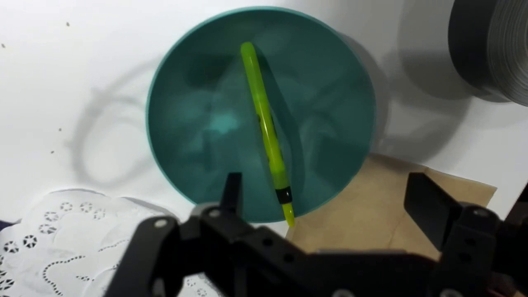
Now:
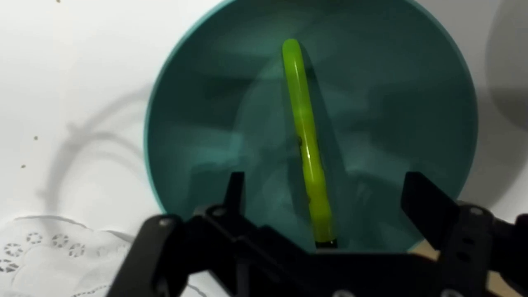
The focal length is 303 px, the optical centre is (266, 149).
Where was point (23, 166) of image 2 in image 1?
[52, 151]
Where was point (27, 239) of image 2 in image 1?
[61, 207]
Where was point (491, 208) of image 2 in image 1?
[413, 155]
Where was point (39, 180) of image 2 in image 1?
[66, 161]
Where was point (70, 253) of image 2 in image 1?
[94, 216]
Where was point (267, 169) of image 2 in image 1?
[240, 138]
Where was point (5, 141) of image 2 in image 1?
[38, 133]
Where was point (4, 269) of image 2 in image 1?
[45, 231]
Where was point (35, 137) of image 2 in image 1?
[61, 128]
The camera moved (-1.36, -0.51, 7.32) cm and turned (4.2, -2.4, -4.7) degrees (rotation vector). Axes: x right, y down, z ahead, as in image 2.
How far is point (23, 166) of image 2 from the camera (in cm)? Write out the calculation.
Same point in image 1: (52, 151)
Lens distortion: small
Without the rotation = (52, 151) rotated by (-4.2, 2.4, 4.7) degrees = (70, 156)
Parallax in x = 70 - 23 = 47 px
Pixels from centre = 70 - 266 = -196 px
Depth = (focal length * move right - pixels from centre * move ahead) / parallax = (303 * (-1.36) - (-196) * 7.32) / 47 = (-412.08 - (-1434.72)) / 47 = 1022.64 / 47 = 21.8 cm
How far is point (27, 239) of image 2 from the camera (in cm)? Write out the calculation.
Same point in image 1: (61, 207)
Lens distortion: small
Without the rotation = (61, 207) rotated by (-4.2, 2.4, 4.7) degrees = (71, 212)
Parallax in x = 71 - 27 = 44 px
Pixels from centre = 71 - 266 = -195 px
Depth = (focal length * move right - pixels from centre * move ahead) / parallax = (303 * (-1.36) - (-195) * 7.32) / 44 = (-412.08 - (-1427.4)) / 44 = 1015.32 / 44 = 23.1 cm
